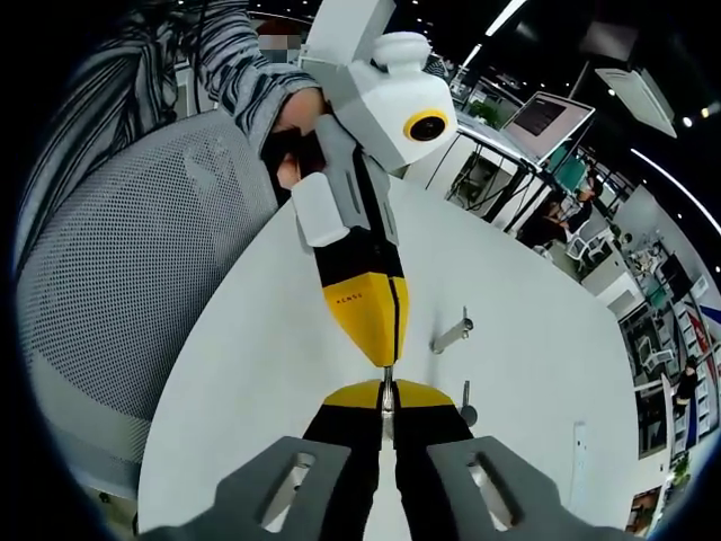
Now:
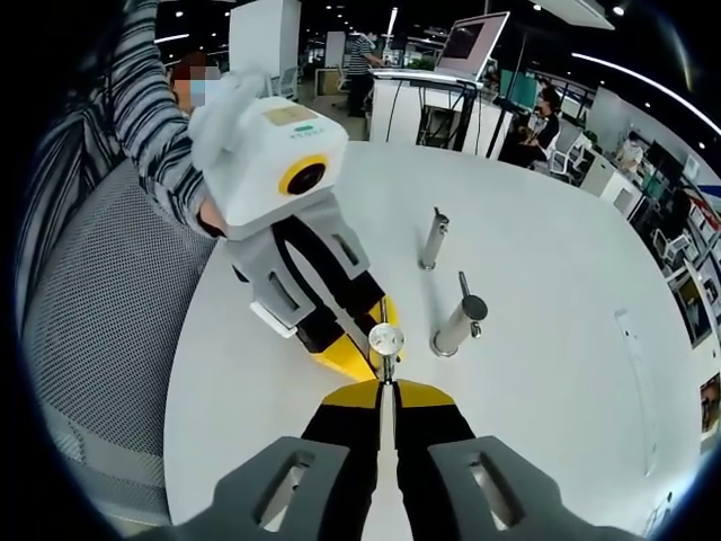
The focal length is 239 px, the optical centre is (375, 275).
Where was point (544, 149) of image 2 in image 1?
[569, 232]
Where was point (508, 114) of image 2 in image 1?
[547, 188]
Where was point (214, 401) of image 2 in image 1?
[213, 416]
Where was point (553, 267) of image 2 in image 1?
[538, 372]
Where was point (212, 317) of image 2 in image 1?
[226, 332]
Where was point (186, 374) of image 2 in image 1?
[187, 379]
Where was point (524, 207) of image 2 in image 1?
[534, 306]
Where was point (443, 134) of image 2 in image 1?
[478, 184]
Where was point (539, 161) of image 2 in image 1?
[558, 241]
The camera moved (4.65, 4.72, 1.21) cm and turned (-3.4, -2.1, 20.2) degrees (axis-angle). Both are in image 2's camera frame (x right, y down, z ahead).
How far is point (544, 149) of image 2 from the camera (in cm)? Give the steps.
Match in image 1: (569, 232)
Lens distortion: too large to triangulate
Estimated depth: about 157.3 cm
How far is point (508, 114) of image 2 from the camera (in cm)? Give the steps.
Match in image 1: (547, 188)
Lens distortion: too large to triangulate
Estimated depth: about 138.6 cm
